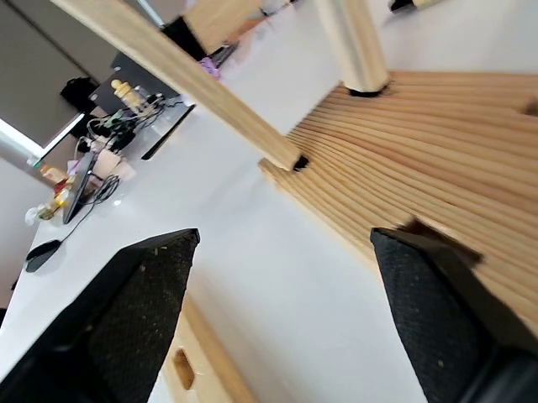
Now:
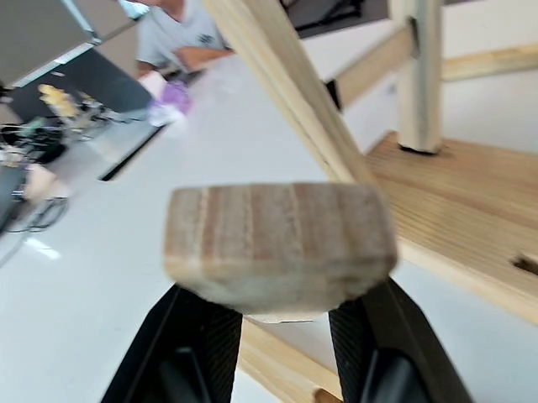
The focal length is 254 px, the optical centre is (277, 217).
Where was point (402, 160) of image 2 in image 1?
[344, 107]
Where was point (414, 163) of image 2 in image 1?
[356, 110]
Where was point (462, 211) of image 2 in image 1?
[374, 164]
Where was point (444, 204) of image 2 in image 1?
[360, 157]
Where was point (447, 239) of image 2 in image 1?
[342, 199]
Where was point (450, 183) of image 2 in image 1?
[379, 130]
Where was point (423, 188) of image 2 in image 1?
[349, 140]
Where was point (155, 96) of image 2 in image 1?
hidden
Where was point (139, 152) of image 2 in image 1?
[171, 132]
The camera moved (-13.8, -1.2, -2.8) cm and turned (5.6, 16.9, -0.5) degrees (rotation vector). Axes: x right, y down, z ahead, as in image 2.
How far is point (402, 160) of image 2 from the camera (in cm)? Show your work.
Match in image 1: (344, 107)
Lens distortion: small
Corrected for the turn = (344, 107) rotated by (-5.6, -16.9, 0.5) degrees = (267, 139)
Shift in x = 267 - 402 = -135 px
Pixels from centre = 267 - 277 = -10 px
Depth = (focal length × move right - pixels from centre × move ahead) / shift = (254 × (-13.8) - (-10) × (-2.8)) / (-135) = (-3505.2 - 28) / (-135) = -3533.2 / (-135) = 26.2 cm
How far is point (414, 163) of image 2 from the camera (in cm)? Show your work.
Match in image 1: (356, 110)
Lens distortion: small
Corrected for the turn = (356, 110) rotated by (-5.6, -16.9, 0.5) degrees = (278, 143)
Shift in x = 278 - 414 = -136 px
Pixels from centre = 278 - 277 = 1 px
Depth = (focal length × move right - pixels from centre × move ahead) / shift = (254 × (-13.8) - 1 × (-2.8)) / (-136) = (-3505.2 - (-2.8)) / (-136) = -3502.4 / (-136) = 25.8 cm
